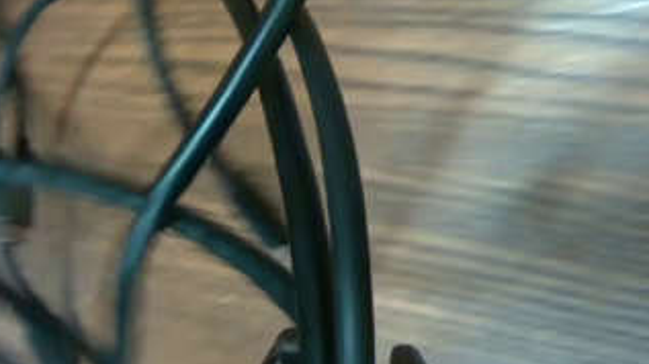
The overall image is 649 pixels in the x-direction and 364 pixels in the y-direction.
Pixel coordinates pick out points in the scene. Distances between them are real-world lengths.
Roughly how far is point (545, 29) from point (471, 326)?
84 mm

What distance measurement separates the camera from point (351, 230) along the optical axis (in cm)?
7.9

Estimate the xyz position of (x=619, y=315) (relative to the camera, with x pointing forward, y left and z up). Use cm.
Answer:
(16.9, -7.6, -3.5)

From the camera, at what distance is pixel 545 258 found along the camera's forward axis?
175mm

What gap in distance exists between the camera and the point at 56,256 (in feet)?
0.85

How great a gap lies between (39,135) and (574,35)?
0.637 ft

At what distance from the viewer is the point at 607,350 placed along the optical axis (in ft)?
0.56

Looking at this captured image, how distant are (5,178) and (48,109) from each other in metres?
0.04

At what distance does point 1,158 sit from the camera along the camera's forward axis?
0.27 metres

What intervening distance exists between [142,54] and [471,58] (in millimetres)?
114

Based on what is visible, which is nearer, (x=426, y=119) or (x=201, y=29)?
(x=426, y=119)

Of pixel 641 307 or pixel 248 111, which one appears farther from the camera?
pixel 248 111

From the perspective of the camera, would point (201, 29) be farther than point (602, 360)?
Yes

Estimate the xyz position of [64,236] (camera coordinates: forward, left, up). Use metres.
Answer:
(0.257, 0.096, -0.020)

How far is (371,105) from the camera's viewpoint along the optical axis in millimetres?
191

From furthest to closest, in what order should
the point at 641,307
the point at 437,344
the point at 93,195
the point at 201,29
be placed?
the point at 93,195 > the point at 201,29 > the point at 437,344 > the point at 641,307

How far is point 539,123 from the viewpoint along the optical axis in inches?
6.70

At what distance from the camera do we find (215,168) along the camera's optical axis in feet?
0.71

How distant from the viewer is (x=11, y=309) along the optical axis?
0.28 metres

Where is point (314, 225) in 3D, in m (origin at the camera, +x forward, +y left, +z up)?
(0.082, 0.001, -0.005)

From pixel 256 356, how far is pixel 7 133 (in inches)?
5.18

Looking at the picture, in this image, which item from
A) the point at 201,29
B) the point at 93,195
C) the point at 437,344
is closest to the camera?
the point at 437,344

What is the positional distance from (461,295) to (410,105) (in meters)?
0.06
